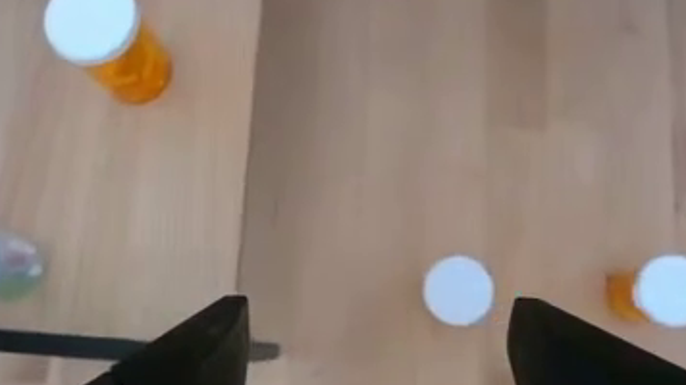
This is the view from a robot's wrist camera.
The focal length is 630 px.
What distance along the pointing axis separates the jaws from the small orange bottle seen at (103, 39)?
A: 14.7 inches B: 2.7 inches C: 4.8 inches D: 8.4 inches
D
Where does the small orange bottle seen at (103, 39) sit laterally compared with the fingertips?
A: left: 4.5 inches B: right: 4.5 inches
A
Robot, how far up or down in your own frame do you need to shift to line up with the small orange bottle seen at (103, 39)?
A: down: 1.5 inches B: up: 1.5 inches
B
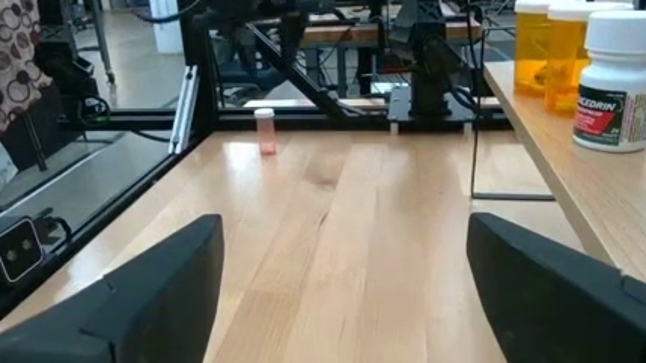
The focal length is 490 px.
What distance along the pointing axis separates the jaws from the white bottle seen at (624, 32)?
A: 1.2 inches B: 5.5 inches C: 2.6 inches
B
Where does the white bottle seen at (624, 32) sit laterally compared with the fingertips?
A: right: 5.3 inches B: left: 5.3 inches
A
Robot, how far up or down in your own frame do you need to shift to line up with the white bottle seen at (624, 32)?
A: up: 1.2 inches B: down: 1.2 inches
A
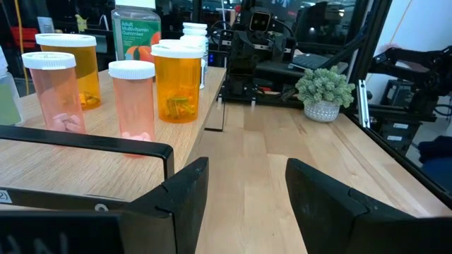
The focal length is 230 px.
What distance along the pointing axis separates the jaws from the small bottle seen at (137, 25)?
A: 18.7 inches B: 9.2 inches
B
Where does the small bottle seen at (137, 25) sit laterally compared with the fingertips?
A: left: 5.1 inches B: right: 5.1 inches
A
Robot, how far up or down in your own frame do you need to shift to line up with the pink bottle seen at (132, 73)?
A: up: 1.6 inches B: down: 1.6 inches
A
